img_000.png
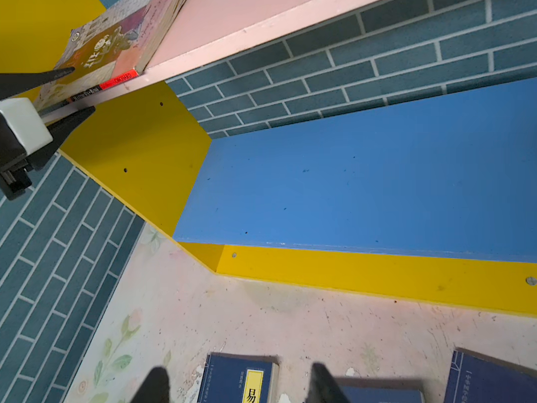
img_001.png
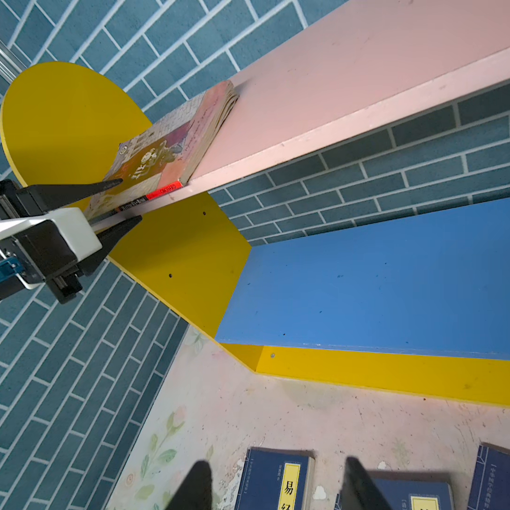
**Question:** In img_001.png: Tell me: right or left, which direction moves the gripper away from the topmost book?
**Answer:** right

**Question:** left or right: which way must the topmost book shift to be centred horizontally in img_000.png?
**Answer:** right

